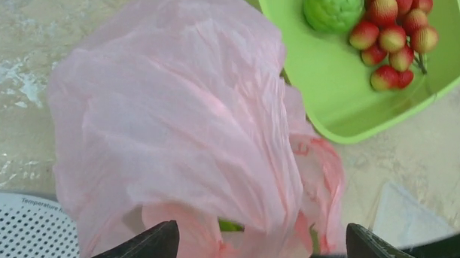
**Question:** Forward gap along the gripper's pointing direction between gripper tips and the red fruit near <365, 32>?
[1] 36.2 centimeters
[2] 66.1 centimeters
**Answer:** [1]

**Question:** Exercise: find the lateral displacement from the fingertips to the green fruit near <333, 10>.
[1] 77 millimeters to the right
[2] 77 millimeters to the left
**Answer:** [1]

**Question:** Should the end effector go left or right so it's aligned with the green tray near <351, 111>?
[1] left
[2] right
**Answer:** [2]

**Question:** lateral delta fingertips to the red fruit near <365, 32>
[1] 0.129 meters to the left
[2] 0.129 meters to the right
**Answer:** [2]

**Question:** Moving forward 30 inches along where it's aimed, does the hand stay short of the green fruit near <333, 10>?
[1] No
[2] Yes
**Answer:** [1]

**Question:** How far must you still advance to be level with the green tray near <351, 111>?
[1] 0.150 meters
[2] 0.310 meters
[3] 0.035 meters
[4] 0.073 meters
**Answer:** [2]

